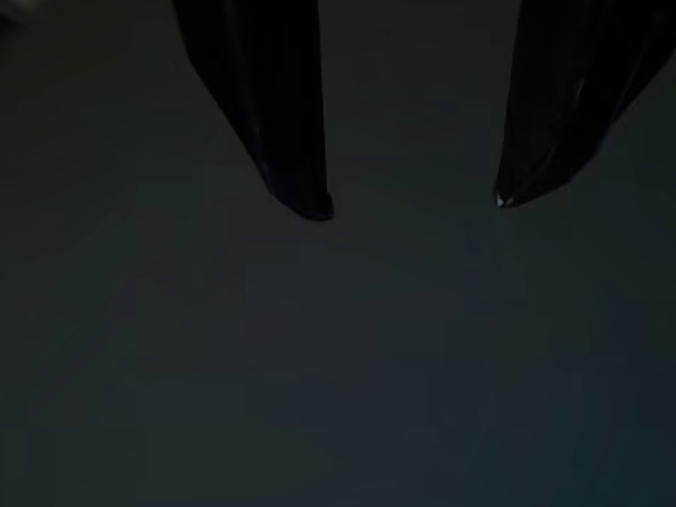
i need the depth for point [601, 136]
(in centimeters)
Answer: 8.6 cm
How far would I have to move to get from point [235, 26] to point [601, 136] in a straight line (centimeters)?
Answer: 4.6 cm
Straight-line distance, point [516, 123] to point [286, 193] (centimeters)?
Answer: 3.6 cm
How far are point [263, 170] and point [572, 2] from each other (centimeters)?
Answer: 4.3 cm
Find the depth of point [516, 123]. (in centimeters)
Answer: 10.3 cm
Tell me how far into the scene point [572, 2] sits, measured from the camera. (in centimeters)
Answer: 7.7 cm
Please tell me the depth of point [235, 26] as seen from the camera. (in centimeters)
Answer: 7.4 cm
